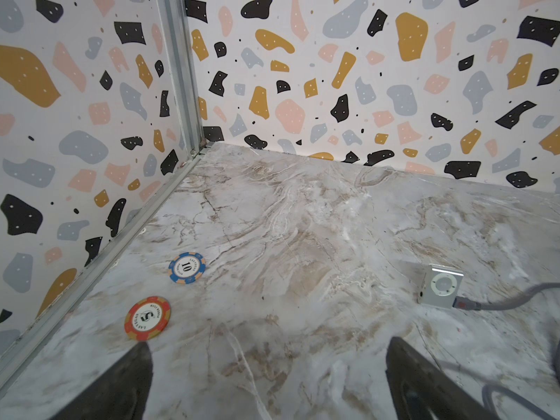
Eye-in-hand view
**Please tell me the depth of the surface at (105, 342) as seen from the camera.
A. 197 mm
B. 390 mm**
A

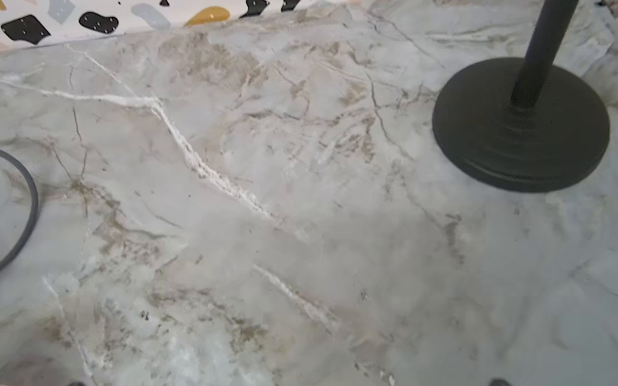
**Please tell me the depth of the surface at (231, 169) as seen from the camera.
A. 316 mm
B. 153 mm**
A

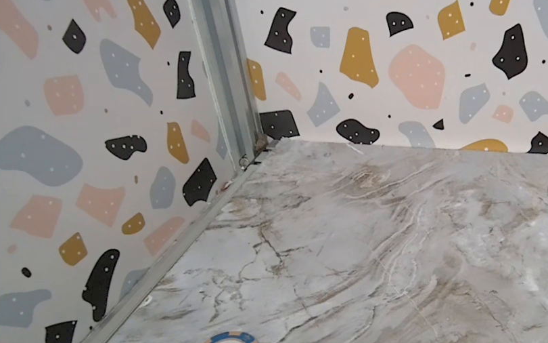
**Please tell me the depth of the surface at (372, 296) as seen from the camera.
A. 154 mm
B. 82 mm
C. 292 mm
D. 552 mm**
C

